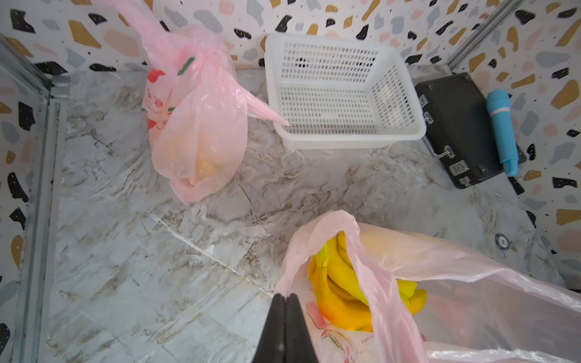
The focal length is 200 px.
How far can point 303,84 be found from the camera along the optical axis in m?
0.554

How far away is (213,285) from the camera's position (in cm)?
37.6

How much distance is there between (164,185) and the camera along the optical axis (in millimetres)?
415

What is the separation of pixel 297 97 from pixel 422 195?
40.3 cm

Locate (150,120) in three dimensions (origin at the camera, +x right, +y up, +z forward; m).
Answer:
(-0.252, 0.118, 0.374)

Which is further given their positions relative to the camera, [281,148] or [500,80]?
[500,80]

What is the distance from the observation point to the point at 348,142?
471mm

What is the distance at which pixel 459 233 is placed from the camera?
51.1 cm

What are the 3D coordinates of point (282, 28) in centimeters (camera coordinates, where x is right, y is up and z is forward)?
(-1.2, 36.5, 49.3)

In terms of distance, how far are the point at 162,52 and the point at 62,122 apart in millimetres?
336

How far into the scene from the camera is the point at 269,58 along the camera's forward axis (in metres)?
0.433

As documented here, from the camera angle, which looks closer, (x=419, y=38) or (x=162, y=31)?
(x=162, y=31)

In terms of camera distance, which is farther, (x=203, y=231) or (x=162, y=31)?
(x=203, y=231)

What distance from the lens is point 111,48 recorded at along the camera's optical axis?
439 mm

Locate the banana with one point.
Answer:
(343,282)

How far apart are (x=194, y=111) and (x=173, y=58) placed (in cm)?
6.9

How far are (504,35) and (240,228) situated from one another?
0.907m

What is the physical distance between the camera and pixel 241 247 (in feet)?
1.330
